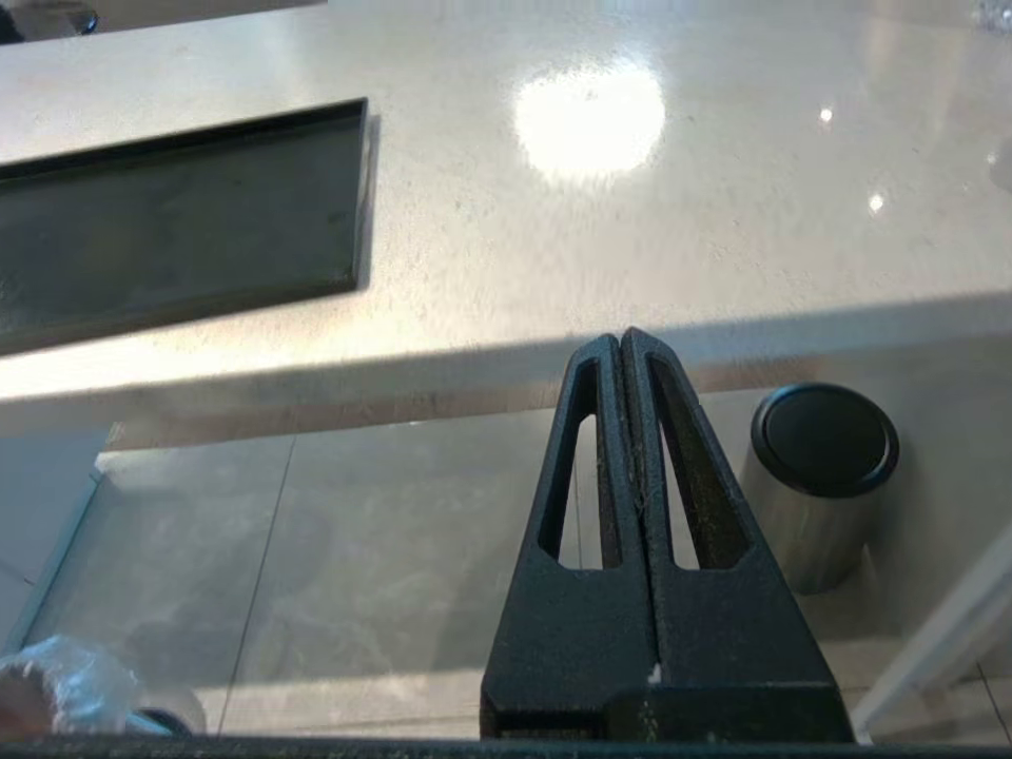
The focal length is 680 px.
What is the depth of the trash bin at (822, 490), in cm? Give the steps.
Actual span ~ 18.5 cm
Edges: (745, 461), (876, 511)
Span in pixels = sqrt((876 - 745)**2 + (511 - 461)**2) = 140 px
Depth = focal length * actual span / span in pixels = 680 * 18.5 / 140 = 89.9 cm
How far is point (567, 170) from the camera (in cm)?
49.9
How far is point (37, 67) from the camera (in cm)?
73.8
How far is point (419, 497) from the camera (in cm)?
125.5
